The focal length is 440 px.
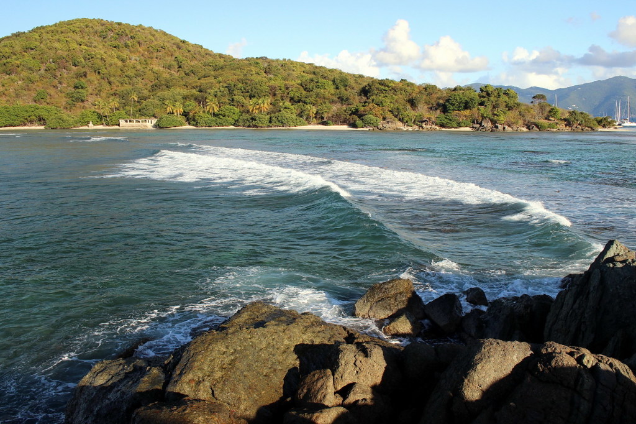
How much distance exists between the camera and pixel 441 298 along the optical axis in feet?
27.4

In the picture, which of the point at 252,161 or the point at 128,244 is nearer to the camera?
the point at 128,244

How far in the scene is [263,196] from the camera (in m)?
20.2

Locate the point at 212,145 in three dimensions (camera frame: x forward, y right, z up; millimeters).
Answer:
(50562, -11992, 7535)

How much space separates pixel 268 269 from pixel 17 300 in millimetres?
5338

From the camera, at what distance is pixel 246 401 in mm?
5117

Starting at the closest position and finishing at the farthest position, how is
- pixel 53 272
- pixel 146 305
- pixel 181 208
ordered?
pixel 146 305
pixel 53 272
pixel 181 208

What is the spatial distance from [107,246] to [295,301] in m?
6.55

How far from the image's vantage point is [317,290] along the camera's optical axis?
32.1 feet

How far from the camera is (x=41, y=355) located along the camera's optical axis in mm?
7172

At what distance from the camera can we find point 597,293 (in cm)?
650

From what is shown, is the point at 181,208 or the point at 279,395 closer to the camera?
the point at 279,395

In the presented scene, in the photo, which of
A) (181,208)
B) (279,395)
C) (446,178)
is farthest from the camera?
(446,178)

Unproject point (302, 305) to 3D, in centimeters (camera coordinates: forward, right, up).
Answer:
(896, -32, -189)

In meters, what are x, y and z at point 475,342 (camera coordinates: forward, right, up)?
(4.99, 1.77, -1.47)

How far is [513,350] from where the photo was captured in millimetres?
4715

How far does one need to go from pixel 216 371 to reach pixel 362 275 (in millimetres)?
5984

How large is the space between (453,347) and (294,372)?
2197mm

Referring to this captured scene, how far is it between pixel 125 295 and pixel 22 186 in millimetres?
16668

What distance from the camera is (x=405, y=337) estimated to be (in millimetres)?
7676

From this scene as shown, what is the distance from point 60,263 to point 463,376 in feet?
34.2

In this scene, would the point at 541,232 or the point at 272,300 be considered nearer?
the point at 272,300

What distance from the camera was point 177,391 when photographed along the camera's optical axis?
500 cm
